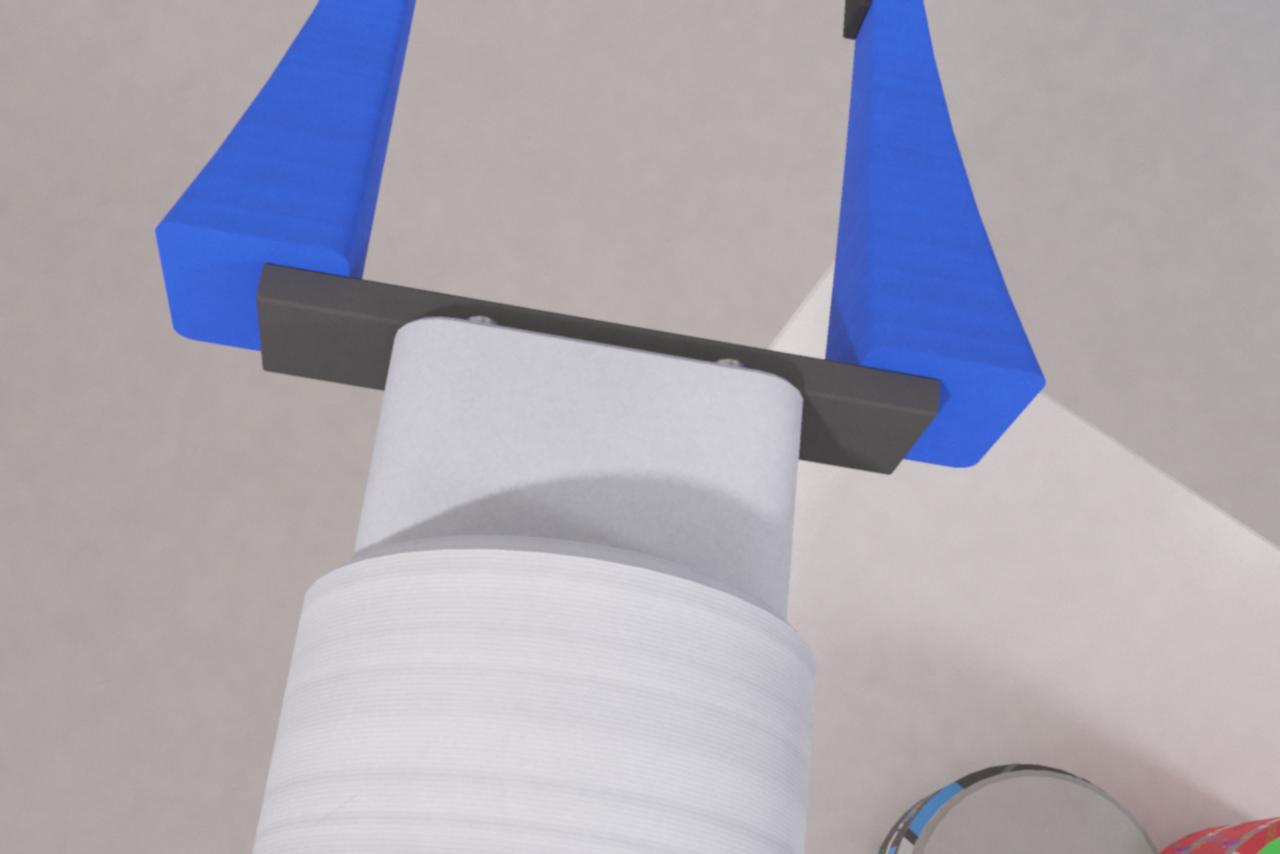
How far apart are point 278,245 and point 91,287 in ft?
4.769

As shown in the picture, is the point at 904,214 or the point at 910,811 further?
the point at 910,811

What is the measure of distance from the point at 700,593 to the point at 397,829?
0.043 metres

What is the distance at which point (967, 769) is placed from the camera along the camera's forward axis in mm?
598

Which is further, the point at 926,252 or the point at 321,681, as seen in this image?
the point at 926,252

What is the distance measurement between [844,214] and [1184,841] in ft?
1.244

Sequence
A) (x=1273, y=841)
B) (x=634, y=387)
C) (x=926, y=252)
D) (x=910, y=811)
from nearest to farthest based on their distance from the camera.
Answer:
1. (x=634, y=387)
2. (x=926, y=252)
3. (x=1273, y=841)
4. (x=910, y=811)

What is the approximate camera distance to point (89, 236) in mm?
1610

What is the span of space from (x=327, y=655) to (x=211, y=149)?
4.943ft

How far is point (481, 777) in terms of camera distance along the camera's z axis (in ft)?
0.598

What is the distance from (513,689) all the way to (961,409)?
90mm

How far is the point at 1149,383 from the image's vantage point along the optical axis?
5.001 ft

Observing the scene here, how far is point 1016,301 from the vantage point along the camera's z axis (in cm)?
155.1

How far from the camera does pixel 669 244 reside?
1581mm

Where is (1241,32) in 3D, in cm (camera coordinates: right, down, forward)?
(57.3, -37.6, 161.4)

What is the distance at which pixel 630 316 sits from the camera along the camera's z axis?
5.130ft

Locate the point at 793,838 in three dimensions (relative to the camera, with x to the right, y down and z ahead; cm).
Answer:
(1.8, 4.9, 20.1)

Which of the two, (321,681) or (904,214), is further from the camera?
(904,214)

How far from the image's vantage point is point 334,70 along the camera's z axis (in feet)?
0.797

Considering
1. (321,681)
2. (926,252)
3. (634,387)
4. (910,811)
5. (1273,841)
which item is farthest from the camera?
(910,811)

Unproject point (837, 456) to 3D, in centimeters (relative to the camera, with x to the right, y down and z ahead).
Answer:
(2.9, 0.4, 25.0)

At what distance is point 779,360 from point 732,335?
132.4 cm

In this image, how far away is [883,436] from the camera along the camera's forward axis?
24.2 cm
